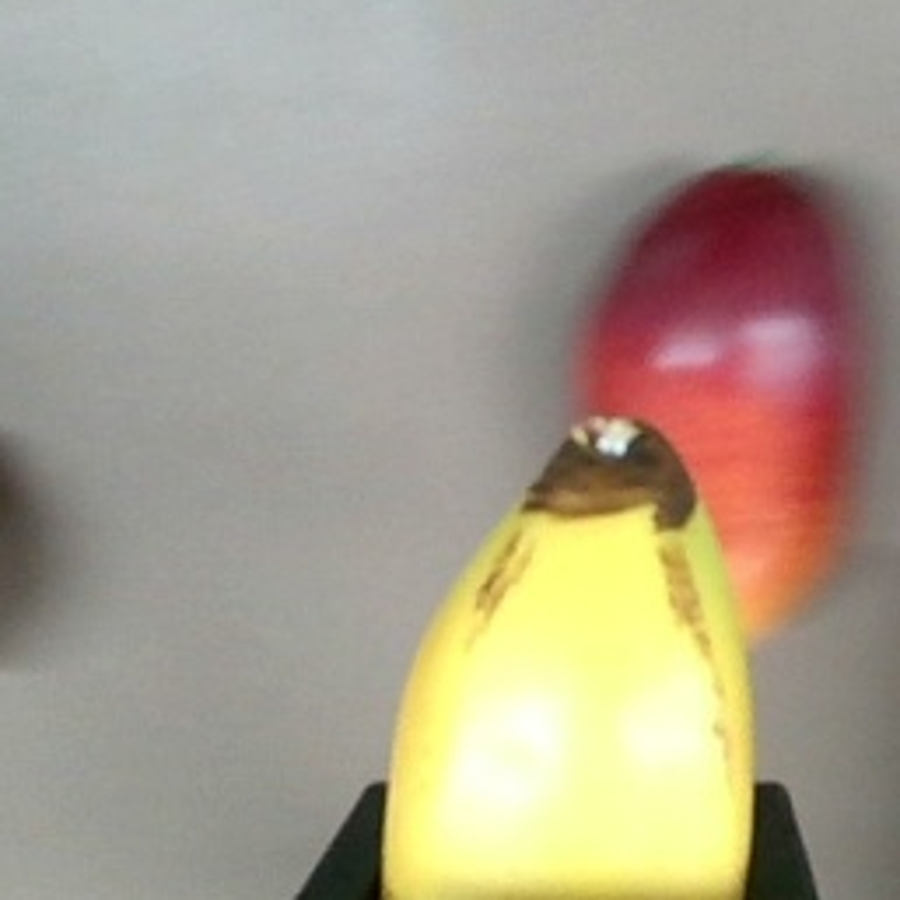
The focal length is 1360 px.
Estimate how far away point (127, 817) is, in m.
0.395
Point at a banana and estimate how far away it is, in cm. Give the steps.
Pixel: (569, 768)
Edges: (387, 813), (751, 822)
Span in pixels = sqrt((751 - 387)^2 + (822 - 813)^2) = 364 px
Actual span ≈ 3.5 cm
Distance from the camera = focal length * actual span / span in pixels = 1360 * 3.5 / 364 = 13.1 cm
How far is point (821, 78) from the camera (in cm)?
33.6
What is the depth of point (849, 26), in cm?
33.3
